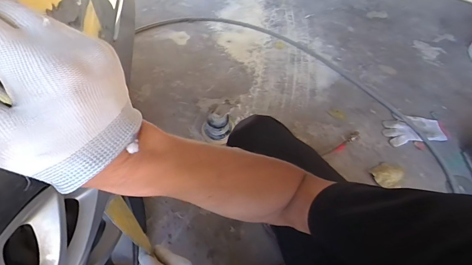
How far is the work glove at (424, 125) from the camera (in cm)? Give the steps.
Opposite edges: (381, 132), (439, 124)
Real size ≈ 20.9 cm
Size in pixels = √((439 - 381)² + (132 - 124)²) = 59 px
Focal length ≈ 290 px
Distance = focal length · real size / size in pixels = 290 · 20.9 / 59 = 102.7 cm
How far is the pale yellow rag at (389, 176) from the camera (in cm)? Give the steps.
Opposite edges: (369, 172), (404, 172)
Real size ≈ 11.3 cm
Size in pixels = 404 - 369 = 35 px
Distance = focal length · real size / size in pixels = 290 · 11.3 / 35 = 93.6 cm
